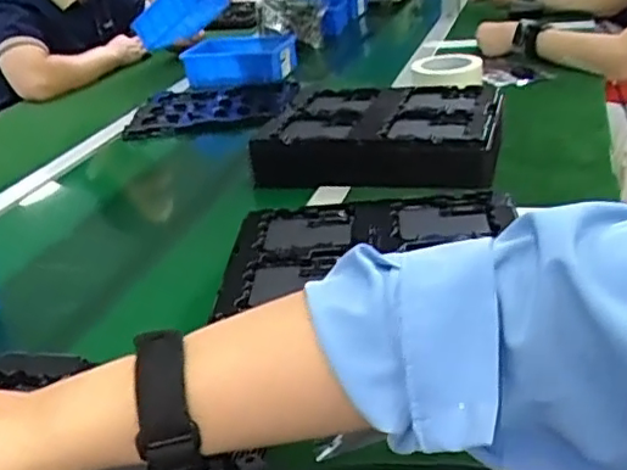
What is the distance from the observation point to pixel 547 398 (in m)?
0.29

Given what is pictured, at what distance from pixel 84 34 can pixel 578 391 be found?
1.42 metres

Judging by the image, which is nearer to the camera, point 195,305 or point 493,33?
point 195,305

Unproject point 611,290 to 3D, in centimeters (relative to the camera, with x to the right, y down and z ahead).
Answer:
(11.6, 2.2, 26.4)

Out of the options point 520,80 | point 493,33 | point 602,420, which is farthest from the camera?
point 493,33

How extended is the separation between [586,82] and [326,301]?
32.87 inches

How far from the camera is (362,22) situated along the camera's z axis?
1574 mm

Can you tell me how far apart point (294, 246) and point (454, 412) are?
423 millimetres

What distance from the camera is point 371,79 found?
182.2cm

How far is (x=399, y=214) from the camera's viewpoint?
0.74 metres

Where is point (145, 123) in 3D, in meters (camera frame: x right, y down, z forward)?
(-0.276, -0.183, 1.151)

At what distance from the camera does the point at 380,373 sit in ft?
1.01

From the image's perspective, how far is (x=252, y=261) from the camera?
678 mm

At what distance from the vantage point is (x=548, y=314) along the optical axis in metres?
0.28

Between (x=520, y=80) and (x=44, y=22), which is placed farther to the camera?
(x=44, y=22)

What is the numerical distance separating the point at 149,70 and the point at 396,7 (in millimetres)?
640

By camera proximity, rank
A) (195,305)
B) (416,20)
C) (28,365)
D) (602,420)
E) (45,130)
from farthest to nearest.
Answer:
(416,20) → (45,130) → (195,305) → (28,365) → (602,420)

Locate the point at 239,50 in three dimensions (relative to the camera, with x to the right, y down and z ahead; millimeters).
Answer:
(-136, -339, 1278)

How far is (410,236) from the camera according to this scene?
2.267ft

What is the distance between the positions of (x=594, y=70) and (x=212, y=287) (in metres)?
0.69

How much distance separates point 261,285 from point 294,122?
32.2 centimetres

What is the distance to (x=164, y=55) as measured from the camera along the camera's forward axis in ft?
4.89

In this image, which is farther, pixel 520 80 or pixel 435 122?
pixel 520 80
